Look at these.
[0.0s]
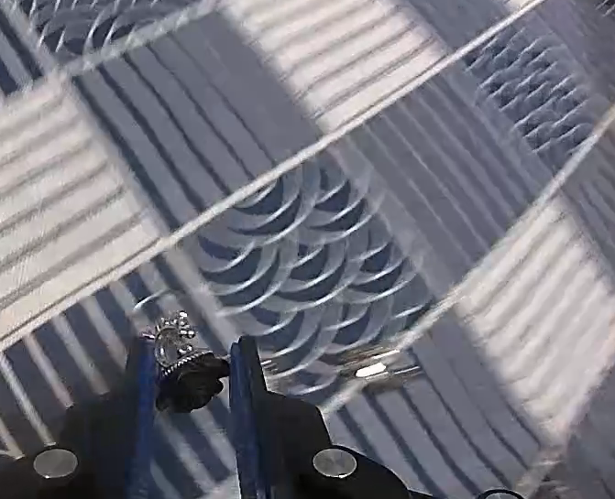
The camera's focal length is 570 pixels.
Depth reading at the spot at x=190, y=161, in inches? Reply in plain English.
I'd say 7.3 inches.
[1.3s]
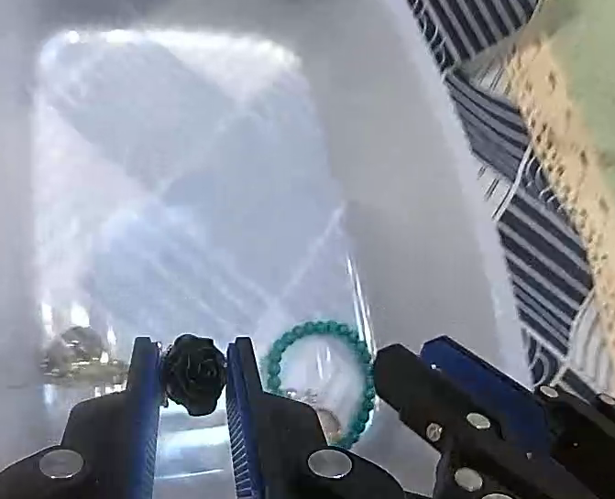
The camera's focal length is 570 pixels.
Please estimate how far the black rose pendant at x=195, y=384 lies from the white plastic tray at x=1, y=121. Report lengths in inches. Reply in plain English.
About 5.5 inches apart.
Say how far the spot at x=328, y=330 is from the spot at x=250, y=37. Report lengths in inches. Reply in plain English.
Straight line: 6.5 inches.
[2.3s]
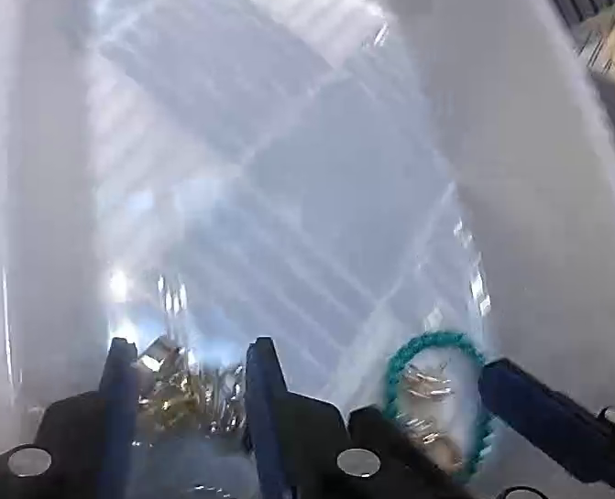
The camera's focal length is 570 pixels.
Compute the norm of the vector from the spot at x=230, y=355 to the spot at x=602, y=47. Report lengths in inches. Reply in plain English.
Around 11.3 inches.
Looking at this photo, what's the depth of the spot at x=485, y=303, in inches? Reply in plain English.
8.8 inches.
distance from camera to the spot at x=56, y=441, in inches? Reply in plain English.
Estimated at 3.2 inches.
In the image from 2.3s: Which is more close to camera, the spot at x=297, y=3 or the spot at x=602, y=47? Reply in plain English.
That's the spot at x=297, y=3.
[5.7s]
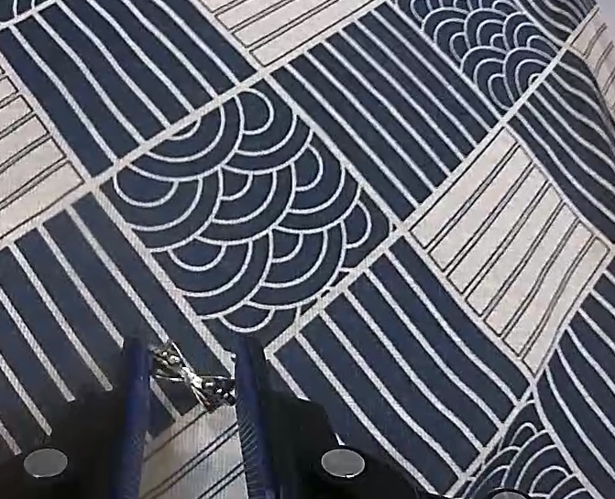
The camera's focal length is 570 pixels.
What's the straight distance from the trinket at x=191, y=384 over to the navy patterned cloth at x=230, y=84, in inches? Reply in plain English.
approx 4.0 inches
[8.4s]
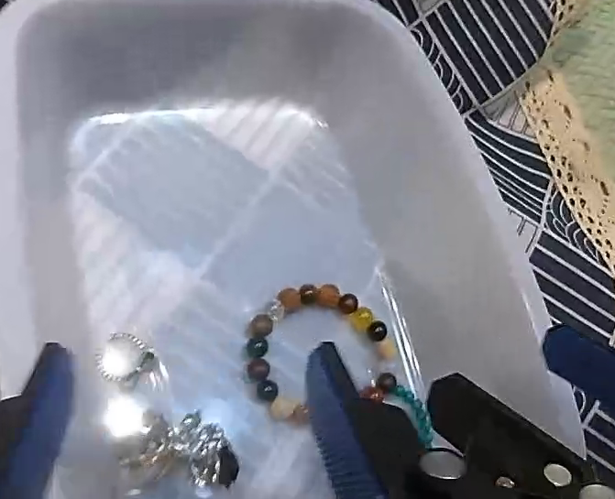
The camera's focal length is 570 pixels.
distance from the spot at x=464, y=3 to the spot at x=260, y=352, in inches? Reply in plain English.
The distance is about 9.7 inches.
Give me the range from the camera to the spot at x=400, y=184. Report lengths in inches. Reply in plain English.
The spot at x=400, y=184 sits about 11.3 inches away.
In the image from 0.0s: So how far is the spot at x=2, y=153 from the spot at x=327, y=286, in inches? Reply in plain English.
Around 4.6 inches.
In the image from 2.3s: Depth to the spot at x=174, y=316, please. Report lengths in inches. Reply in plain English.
I'd say 6.9 inches.
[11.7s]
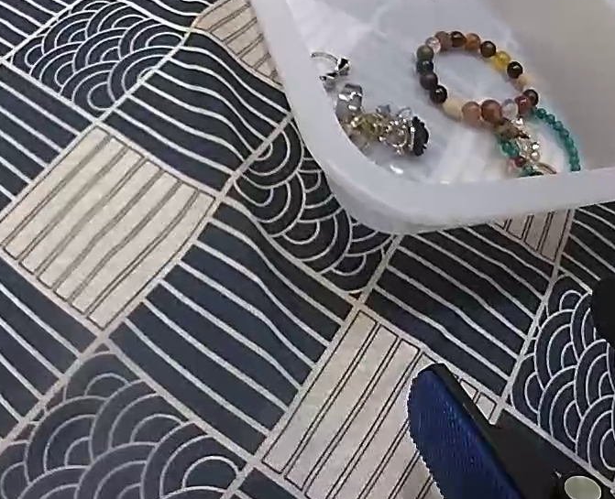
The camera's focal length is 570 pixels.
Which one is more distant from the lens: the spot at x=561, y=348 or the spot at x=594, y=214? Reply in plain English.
Probably the spot at x=594, y=214.
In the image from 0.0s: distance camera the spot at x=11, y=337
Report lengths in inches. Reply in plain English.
Looks like 5.9 inches.
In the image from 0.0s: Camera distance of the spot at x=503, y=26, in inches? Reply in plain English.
That's 10.2 inches.
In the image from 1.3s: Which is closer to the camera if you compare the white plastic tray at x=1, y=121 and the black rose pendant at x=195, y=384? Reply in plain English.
The black rose pendant.
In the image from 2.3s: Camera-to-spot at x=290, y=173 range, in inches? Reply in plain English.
I'd estimate 8.2 inches.
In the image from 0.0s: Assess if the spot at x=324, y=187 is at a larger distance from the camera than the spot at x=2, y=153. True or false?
True
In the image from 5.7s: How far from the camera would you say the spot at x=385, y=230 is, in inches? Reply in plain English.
Roughly 7.5 inches.
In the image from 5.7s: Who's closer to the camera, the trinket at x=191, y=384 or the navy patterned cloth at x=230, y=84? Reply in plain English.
The trinket is nearer the lens.
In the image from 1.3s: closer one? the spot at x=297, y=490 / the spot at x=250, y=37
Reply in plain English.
Looks like the spot at x=297, y=490.
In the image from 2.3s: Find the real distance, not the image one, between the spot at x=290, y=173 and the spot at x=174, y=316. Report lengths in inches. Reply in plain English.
Just about 2.8 inches.
